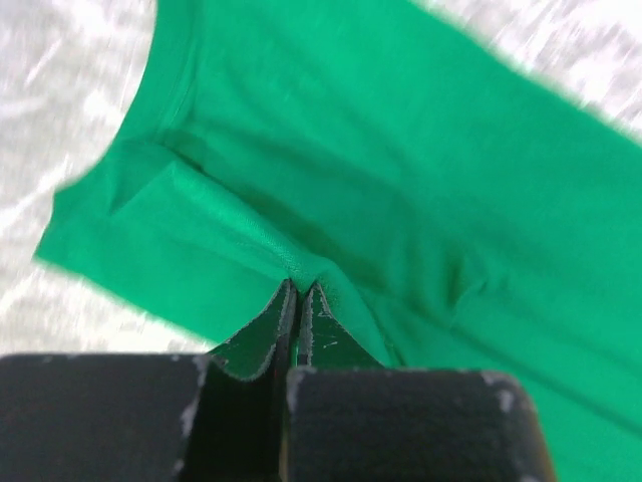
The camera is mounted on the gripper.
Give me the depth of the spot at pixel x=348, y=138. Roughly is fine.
I'd say 22cm.

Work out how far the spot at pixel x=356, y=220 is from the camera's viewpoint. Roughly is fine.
The spot at pixel x=356, y=220 sits about 23cm away.

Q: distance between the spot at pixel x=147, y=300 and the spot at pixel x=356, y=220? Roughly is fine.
14cm

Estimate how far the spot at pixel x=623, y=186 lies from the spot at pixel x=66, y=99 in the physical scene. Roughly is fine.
Approximately 33cm.

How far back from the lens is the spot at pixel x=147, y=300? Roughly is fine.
About 24cm from the camera.

